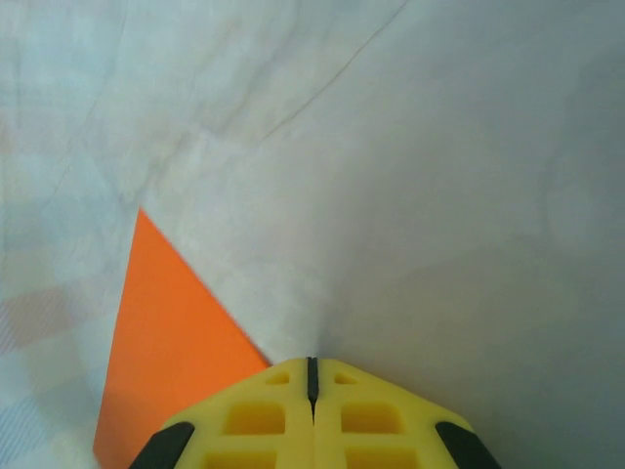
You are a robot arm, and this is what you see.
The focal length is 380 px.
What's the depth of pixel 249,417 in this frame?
about 7.2cm
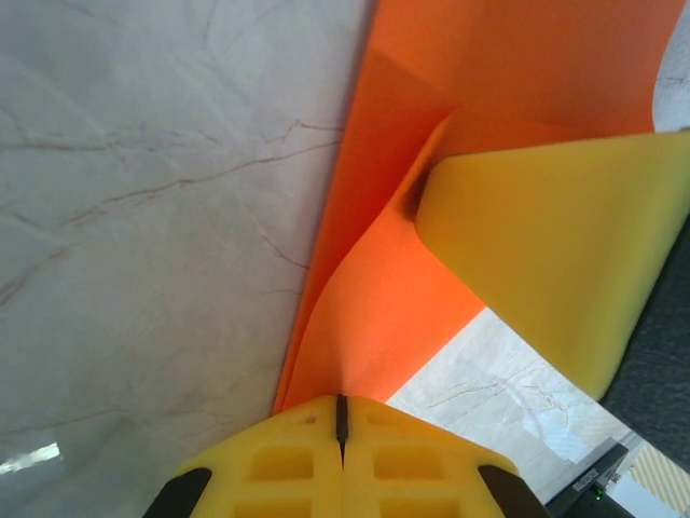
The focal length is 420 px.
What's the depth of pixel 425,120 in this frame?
about 7.2cm
